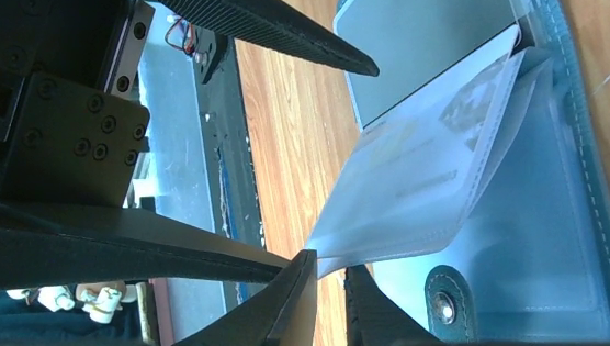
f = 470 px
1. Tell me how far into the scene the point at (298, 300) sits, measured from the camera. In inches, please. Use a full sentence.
The depth of the point at (298, 300) is 4.0 in.
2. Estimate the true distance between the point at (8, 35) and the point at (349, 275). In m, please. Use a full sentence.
The straight-line distance between the point at (8, 35) and the point at (349, 275) is 0.108 m.
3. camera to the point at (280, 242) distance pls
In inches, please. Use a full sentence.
The camera is separated from the point at (280, 242) by 12.2 in.
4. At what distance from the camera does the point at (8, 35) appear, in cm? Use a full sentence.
In this image, the depth of the point at (8, 35) is roughly 13.1 cm.
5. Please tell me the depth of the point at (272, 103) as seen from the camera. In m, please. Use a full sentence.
From the viewpoint of this photo, the point at (272, 103) is 0.311 m away.
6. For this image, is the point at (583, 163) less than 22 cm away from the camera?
yes
